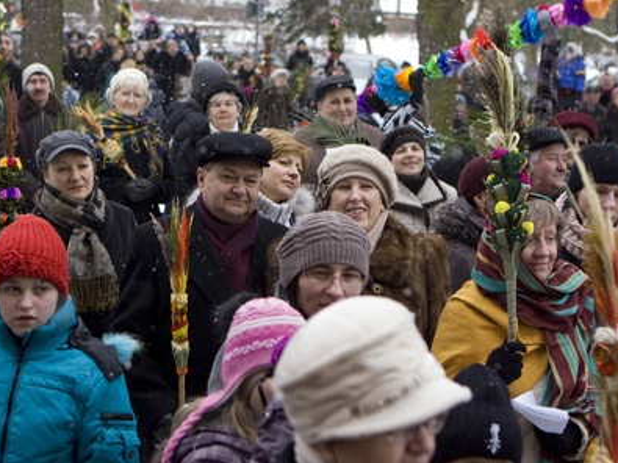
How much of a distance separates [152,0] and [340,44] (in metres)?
42.5

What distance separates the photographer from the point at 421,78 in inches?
364

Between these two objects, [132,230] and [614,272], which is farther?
[132,230]

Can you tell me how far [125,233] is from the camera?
772 centimetres

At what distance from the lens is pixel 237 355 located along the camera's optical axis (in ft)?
13.0

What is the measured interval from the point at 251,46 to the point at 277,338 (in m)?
38.6

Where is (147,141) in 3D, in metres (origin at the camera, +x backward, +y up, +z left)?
(-10.53, 0.64, 1.14)

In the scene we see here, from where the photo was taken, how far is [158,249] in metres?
5.71

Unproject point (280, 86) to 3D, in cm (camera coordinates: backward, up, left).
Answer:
(-1782, 173, 34)

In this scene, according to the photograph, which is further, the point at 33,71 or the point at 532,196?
the point at 33,71

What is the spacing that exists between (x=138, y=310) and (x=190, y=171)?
4.16 metres

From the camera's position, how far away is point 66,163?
7.48 m

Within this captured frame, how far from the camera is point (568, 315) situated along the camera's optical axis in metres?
5.54

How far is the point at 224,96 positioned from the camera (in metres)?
10.8

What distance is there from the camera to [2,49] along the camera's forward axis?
15.7m

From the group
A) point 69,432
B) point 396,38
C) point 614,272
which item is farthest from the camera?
point 396,38

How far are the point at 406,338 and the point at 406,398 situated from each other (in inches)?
4.8

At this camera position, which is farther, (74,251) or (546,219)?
(74,251)

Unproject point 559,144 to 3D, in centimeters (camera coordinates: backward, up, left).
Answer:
(-787, 46, -132)

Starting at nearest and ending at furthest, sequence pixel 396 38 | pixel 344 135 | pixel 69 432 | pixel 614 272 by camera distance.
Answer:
1. pixel 614 272
2. pixel 69 432
3. pixel 344 135
4. pixel 396 38

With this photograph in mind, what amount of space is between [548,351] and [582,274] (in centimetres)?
34

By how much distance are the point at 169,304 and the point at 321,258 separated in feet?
2.98

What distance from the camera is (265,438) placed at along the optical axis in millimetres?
3465
